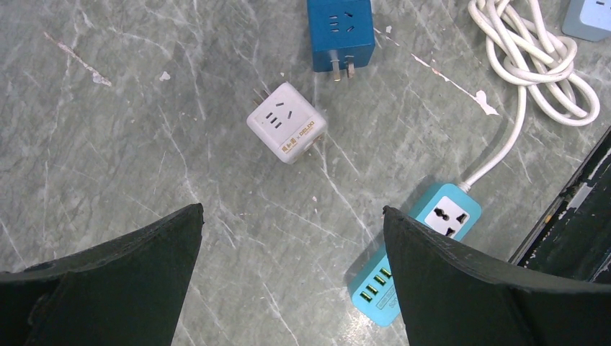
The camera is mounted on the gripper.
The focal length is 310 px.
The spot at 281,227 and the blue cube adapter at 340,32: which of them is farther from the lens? the spot at 281,227
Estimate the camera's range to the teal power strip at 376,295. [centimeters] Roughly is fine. around 31 centimeters
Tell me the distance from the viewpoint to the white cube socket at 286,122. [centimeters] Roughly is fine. around 29 centimeters
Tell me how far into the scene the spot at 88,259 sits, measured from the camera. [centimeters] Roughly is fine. around 8 centimeters
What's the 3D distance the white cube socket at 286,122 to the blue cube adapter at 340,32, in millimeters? around 97 millimeters
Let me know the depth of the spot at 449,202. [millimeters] around 310 millimeters
